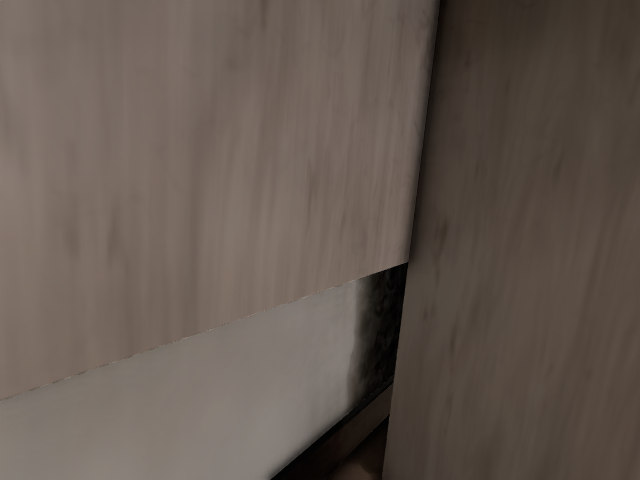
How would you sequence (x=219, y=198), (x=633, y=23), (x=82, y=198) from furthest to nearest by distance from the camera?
(x=633, y=23), (x=219, y=198), (x=82, y=198)

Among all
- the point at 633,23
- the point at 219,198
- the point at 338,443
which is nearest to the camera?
the point at 219,198

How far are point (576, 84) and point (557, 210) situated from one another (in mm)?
130

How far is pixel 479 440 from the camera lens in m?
0.49

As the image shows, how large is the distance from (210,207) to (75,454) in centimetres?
21.6

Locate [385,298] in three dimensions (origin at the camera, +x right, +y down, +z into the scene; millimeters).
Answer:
(117, 105, 681)

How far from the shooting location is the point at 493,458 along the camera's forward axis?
479 millimetres

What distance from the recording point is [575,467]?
0.43m

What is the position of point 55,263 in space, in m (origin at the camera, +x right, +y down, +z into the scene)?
(-0.125, 0.011, 0.179)

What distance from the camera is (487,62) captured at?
1.444 ft

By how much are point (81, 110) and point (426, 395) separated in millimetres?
512

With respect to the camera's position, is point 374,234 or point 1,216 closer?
point 1,216

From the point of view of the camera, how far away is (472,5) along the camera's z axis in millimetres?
444

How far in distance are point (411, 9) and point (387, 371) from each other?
0.61 m

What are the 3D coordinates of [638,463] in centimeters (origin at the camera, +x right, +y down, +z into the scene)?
(32.7, 23.0, 39.2)

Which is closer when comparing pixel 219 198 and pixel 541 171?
pixel 219 198

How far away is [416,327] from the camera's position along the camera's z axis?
52.4 centimetres

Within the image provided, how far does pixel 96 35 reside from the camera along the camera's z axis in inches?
6.98

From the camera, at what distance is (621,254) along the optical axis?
0.38 m

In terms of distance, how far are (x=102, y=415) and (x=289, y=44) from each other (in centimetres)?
31.5

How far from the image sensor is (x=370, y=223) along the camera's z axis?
0.42 metres

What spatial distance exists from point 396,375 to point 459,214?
0.25 m

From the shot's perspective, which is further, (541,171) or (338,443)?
(338,443)
